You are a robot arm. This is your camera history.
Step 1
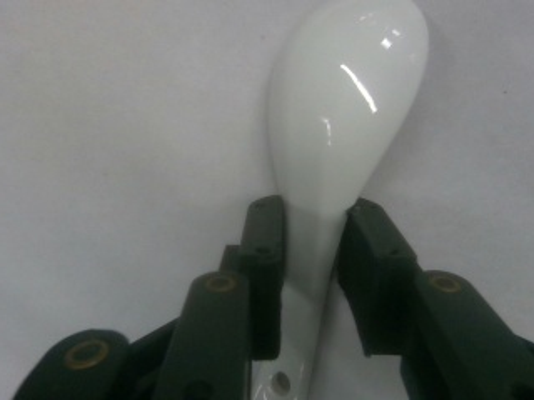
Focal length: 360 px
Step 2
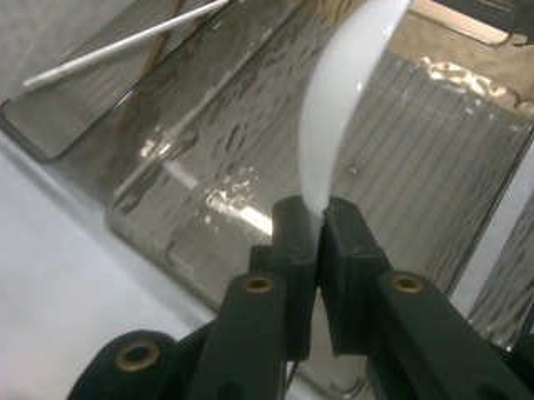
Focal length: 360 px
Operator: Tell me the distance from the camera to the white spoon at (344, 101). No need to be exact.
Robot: 9 cm
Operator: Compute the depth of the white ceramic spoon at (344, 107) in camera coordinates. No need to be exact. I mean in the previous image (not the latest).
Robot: 9 cm
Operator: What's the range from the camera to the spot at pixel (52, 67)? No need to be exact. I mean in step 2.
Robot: 32 cm
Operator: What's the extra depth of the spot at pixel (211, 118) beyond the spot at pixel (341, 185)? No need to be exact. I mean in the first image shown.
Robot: 3 cm
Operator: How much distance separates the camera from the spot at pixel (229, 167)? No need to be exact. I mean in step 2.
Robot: 27 cm
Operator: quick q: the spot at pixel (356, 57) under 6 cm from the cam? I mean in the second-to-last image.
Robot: No
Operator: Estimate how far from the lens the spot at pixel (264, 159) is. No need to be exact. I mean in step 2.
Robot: 27 cm
